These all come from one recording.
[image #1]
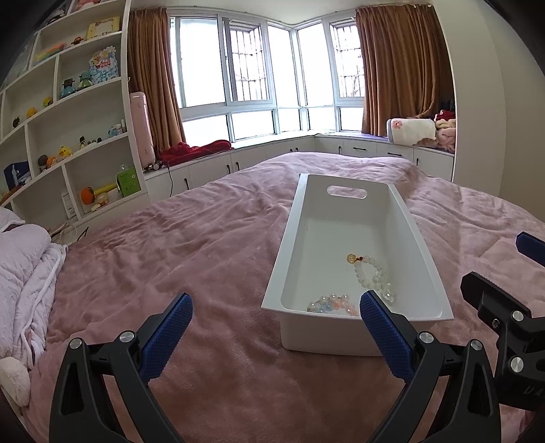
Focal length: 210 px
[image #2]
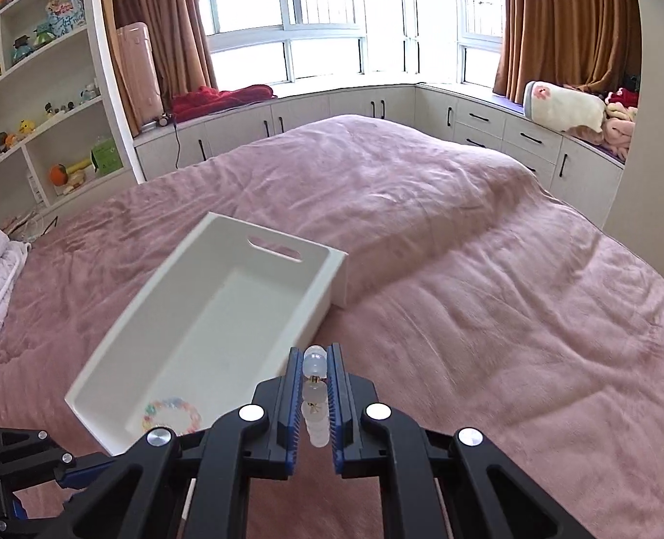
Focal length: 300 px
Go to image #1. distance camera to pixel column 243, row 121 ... 213.9 centimetres
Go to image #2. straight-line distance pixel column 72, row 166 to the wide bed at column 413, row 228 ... 120.6 centimetres
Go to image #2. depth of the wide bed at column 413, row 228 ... 45.1 centimetres
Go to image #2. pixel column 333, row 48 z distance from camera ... 189.1 centimetres
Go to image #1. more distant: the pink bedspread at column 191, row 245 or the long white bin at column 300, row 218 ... the pink bedspread
